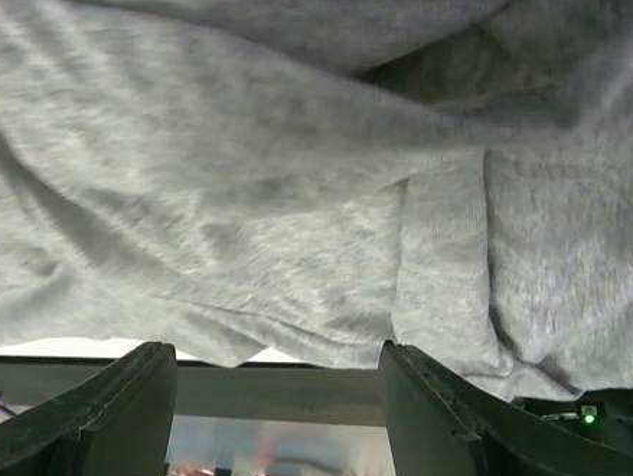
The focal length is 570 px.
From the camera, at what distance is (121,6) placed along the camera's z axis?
11.6 cm

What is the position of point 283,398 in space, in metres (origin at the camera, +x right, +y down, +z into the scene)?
(-0.024, 0.116, 0.402)

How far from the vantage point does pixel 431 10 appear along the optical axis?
10.9cm

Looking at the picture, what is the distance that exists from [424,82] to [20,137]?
0.098 metres

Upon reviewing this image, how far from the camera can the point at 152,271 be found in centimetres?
20.3

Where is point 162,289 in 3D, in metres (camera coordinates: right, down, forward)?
(-0.058, 0.019, 0.209)

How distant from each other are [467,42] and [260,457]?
66.6cm

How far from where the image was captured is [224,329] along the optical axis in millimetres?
254

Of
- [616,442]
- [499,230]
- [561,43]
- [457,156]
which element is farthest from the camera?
[616,442]

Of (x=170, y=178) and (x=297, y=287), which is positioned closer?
(x=170, y=178)

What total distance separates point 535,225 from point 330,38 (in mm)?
72

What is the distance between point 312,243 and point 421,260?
34mm

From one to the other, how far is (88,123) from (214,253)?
0.197ft

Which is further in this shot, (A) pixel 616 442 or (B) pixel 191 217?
(A) pixel 616 442

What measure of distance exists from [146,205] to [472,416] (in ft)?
0.357

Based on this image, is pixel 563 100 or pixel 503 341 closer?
pixel 563 100

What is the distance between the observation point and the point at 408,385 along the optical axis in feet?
0.387

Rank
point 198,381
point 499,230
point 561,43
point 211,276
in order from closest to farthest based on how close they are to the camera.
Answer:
point 561,43 < point 499,230 < point 211,276 < point 198,381

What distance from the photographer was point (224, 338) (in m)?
0.258

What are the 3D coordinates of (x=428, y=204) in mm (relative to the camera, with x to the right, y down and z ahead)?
(28, -8, 148)

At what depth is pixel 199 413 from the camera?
0.494 metres

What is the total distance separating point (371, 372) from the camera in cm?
32.1

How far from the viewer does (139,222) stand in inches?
6.77
